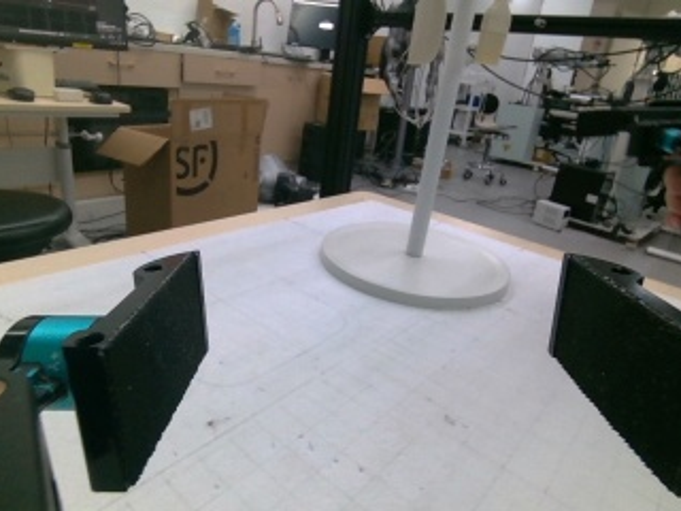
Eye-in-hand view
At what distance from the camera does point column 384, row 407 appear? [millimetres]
296 mm

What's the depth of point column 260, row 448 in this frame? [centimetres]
25.4 cm

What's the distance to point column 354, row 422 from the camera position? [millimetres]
281 mm

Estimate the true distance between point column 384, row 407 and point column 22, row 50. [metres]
1.680 m

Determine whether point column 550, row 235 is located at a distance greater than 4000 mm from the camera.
No

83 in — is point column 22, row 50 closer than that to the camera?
Yes

